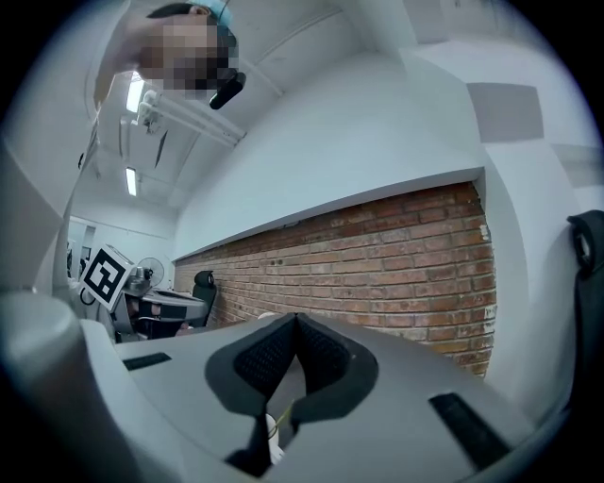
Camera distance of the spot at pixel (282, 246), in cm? about 90 centimeters
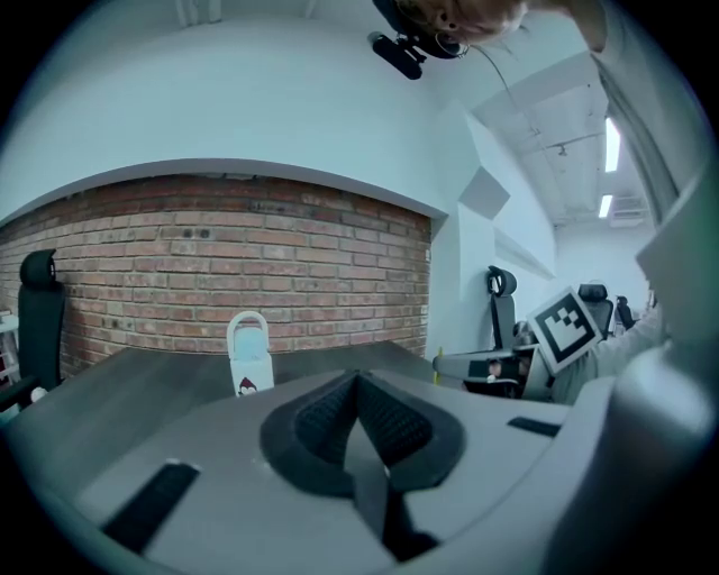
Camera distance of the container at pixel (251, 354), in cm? about 28 centimeters
